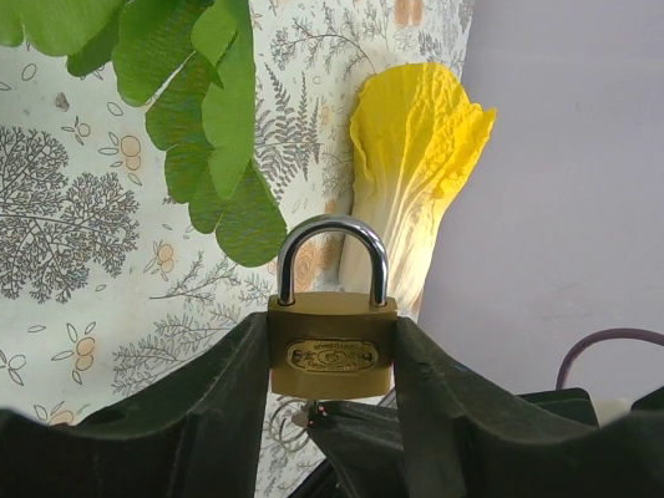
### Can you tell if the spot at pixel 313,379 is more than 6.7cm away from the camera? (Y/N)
Y

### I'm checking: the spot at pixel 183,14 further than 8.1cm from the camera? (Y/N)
Y

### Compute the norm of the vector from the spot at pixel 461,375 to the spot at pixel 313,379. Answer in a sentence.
It comes to 5.5cm.

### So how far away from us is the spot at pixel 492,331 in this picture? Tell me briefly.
73.6cm, roughly.

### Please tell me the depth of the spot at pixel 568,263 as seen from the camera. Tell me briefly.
Roughly 67.6cm.

